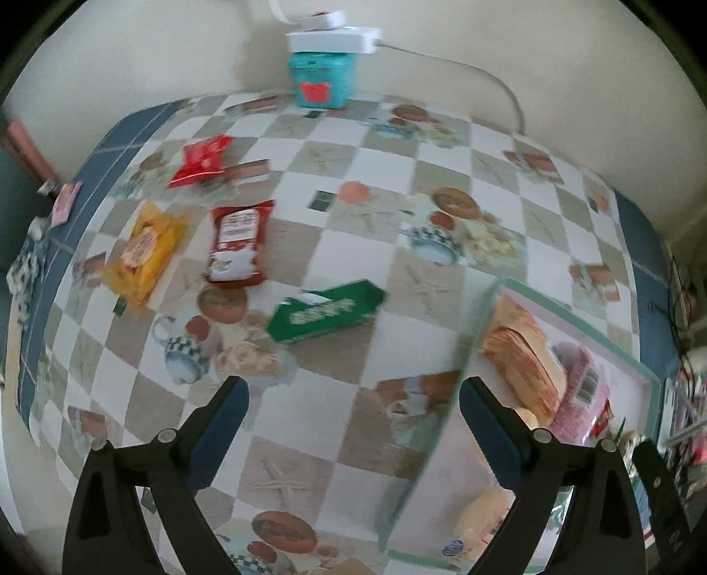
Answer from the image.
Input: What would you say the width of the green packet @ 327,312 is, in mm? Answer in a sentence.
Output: The green packet @ 327,312 measures 27 mm across.
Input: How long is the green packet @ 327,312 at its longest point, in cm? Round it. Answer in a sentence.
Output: The length of the green packet @ 327,312 is about 8 cm.
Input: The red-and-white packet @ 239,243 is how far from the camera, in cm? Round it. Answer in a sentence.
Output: The red-and-white packet @ 239,243 is at a depth of 20 cm.
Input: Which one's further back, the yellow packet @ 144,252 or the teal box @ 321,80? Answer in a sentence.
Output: Measured from the camera, the farther of the yellow packet @ 144,252 and the teal box @ 321,80 is the teal box.
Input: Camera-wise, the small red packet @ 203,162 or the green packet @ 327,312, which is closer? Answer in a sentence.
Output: Between the green packet @ 327,312 and the small red packet @ 203,162, the nearer to the camera turns out to be the green packet.
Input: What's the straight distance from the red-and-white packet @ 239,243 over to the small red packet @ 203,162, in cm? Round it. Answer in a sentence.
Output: The Euclidean distance from the red-and-white packet @ 239,243 to the small red packet @ 203,162 measures 12 cm.
